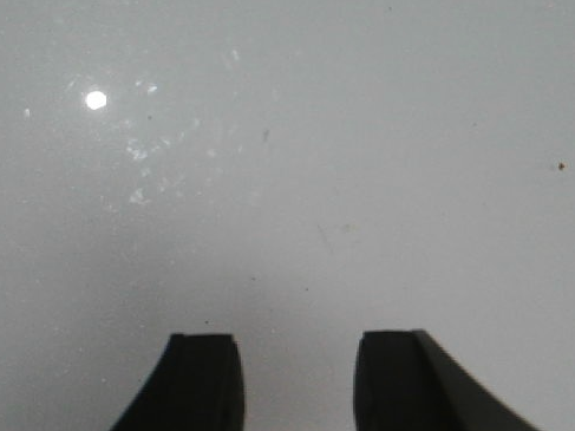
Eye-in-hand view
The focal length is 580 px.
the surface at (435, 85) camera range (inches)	12
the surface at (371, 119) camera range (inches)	12
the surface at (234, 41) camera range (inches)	12
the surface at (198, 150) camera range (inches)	11
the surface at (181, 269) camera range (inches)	10
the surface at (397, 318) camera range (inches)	10
